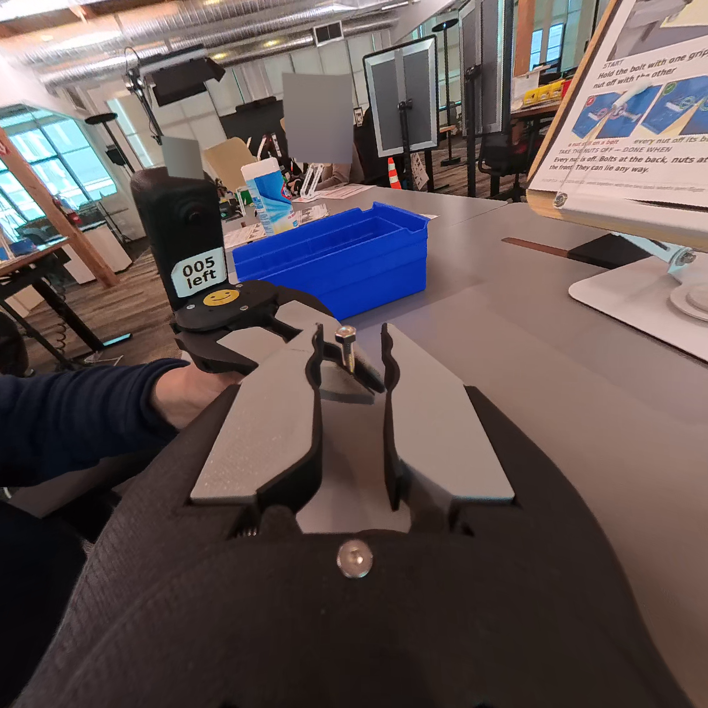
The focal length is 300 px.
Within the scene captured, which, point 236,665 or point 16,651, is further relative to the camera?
point 16,651

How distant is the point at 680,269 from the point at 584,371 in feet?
0.677

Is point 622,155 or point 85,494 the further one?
point 85,494

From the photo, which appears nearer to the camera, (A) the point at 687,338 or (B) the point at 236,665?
(B) the point at 236,665

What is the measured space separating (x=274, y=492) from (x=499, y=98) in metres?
1.104

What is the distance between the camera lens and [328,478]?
0.244m

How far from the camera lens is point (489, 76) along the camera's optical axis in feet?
2.672

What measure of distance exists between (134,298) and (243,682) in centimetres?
460.4

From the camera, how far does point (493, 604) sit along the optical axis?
45 millimetres

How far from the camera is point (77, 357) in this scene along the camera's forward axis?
8.331 ft

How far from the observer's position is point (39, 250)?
6.019 feet

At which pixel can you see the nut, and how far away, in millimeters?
(346, 332), 146 millimeters

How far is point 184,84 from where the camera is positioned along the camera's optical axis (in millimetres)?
1183

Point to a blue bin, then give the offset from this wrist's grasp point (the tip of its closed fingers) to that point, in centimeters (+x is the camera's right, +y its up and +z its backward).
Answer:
[344, 276], offset (-1.1, 9.0, -24.3)

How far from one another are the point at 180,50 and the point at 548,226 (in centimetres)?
151.0

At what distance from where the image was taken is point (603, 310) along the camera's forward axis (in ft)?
1.041

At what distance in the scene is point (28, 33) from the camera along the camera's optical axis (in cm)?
392.4

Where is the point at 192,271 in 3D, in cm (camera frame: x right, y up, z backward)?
(-11.3, 5.8, -20.9)

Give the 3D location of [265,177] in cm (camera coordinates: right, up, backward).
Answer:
(-19.5, 38.9, -65.4)
